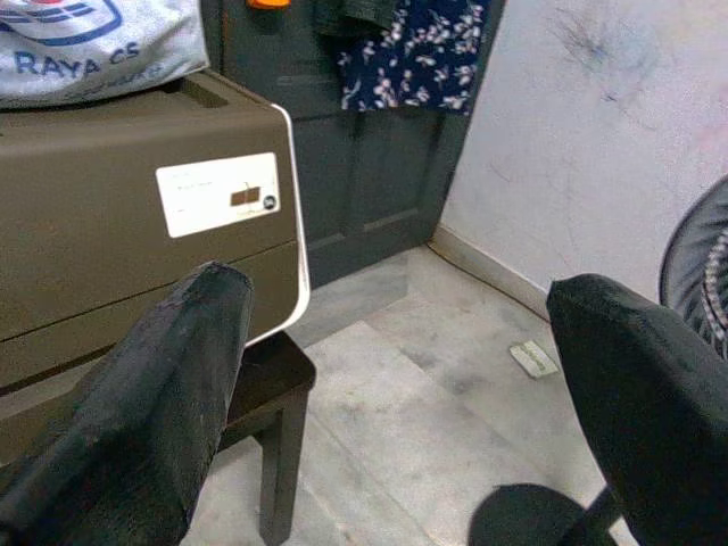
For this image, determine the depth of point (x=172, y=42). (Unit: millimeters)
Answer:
372 millimeters
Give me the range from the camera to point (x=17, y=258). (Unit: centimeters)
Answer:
26.3 centimeters
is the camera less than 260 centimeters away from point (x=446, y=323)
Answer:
yes
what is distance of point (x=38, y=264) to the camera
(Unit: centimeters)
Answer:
27.0 centimeters
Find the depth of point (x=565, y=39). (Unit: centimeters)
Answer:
111.2 centimeters
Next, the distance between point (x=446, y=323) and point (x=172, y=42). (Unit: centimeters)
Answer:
100.7 centimeters
